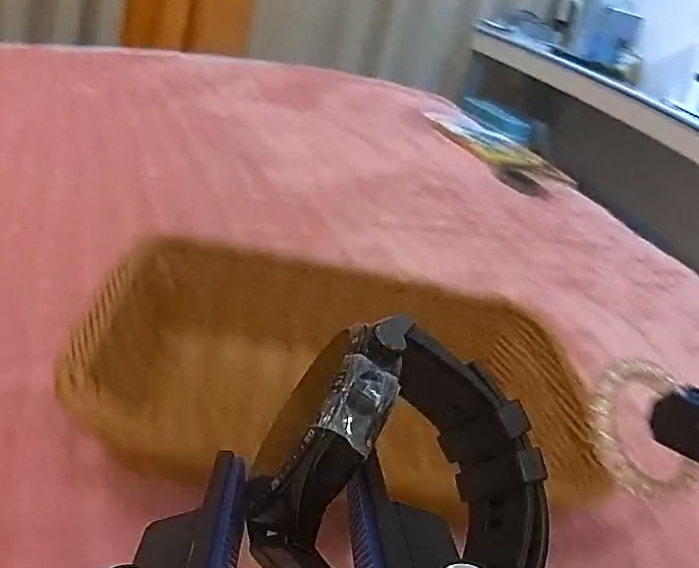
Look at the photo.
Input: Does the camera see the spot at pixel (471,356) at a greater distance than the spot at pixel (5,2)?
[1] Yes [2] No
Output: 2
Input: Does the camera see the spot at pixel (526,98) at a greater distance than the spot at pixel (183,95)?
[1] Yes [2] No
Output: 1
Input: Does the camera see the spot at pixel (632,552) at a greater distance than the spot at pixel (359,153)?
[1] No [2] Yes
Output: 1
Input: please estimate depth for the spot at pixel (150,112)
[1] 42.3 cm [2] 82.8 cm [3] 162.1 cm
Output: 2
